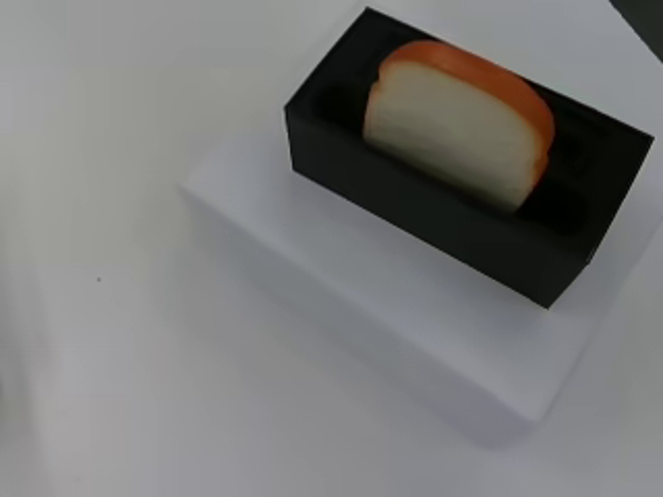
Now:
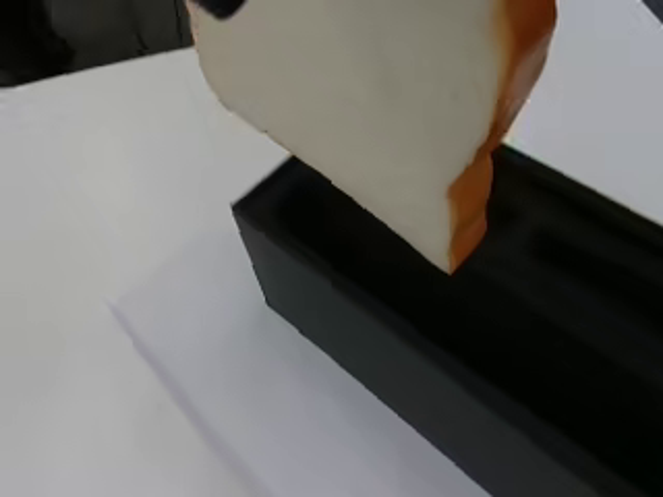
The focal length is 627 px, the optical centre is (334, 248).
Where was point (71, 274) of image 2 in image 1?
[96, 170]
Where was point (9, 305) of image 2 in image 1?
[50, 201]
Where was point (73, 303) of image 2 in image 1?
[106, 193]
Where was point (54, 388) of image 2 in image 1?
[114, 260]
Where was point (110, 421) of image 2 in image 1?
[168, 277]
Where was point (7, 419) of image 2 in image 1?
[82, 287]
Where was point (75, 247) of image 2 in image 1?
[92, 147]
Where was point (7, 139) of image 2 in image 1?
out of view
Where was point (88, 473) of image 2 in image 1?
[162, 315]
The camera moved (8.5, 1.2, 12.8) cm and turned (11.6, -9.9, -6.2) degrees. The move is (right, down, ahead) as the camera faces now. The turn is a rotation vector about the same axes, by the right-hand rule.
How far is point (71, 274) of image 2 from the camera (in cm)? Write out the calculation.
In image 1: (96, 170)
Lens distortion: small
Corrected for the turn = (96, 170) rotated by (-11.6, 9.9, 6.2) degrees = (217, 280)
Parallax in x = 217 - 71 = 146 px
Pixels from centre = 217 - 334 = -117 px
Depth = (focal length * move right - pixels from centre * move ahead) / parallax = (627 * 8.5 - (-117) * 12.8) / 146 = (5329.5 - (-1497.6)) / 146 = 6827.1 / 146 = 46.8 cm
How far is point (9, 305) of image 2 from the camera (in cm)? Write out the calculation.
In image 1: (50, 201)
Lens distortion: small
Corrected for the turn = (50, 201) rotated by (-11.6, 9.9, 6.2) degrees = (172, 304)
Parallax in x = 172 - 9 = 163 px
Pixels from centre = 172 - 334 = -162 px
Depth = (focal length * move right - pixels from centre * move ahead) / parallax = (627 * 8.5 - (-162) * 12.8) / 163 = (5329.5 - (-2073.6)) / 163 = 7403.1 / 163 = 45.4 cm
